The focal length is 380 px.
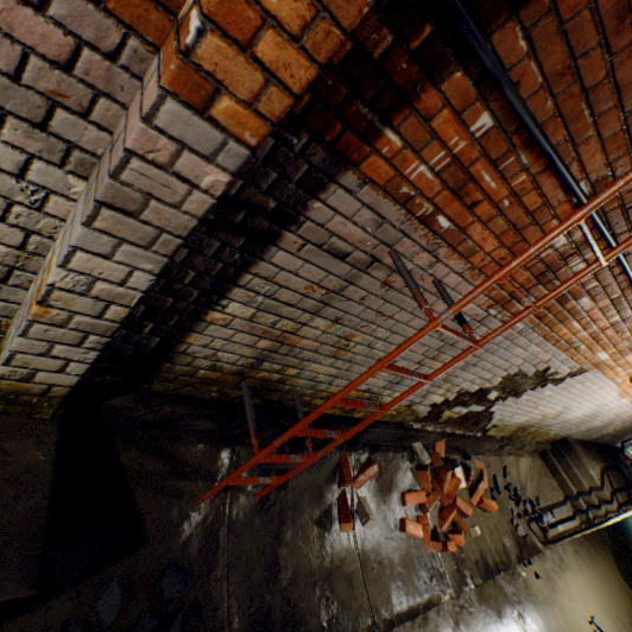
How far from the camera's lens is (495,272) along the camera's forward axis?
1.41 metres

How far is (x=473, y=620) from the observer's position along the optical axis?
3866 mm

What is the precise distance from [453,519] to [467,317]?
298cm

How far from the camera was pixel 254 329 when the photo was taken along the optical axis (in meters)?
2.04

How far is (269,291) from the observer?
6.04ft

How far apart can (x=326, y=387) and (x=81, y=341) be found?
1.70 m

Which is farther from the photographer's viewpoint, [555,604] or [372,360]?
[555,604]

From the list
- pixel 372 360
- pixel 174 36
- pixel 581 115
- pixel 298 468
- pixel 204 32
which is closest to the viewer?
pixel 204 32

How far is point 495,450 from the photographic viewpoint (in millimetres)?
5807

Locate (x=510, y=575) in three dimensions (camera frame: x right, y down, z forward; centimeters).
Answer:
(249, 331, 482)

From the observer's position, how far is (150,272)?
1291mm

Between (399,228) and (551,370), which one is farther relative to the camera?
(551,370)

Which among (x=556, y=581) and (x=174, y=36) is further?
(x=556, y=581)

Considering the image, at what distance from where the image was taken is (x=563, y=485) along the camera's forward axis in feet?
22.0

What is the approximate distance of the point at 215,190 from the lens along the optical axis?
43.8 inches

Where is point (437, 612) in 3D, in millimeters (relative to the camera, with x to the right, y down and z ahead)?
(1158, 2798, 3613)

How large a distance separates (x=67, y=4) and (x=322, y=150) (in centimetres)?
76

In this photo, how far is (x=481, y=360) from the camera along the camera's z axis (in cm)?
322

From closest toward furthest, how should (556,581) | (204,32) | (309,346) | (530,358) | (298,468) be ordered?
(204,32) < (309,346) < (298,468) < (530,358) < (556,581)

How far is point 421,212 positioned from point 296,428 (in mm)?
1221

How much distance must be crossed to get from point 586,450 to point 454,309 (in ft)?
28.3

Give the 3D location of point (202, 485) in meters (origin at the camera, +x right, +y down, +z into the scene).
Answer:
(-0.71, 1.06, 2.45)

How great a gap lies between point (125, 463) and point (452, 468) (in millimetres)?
3855
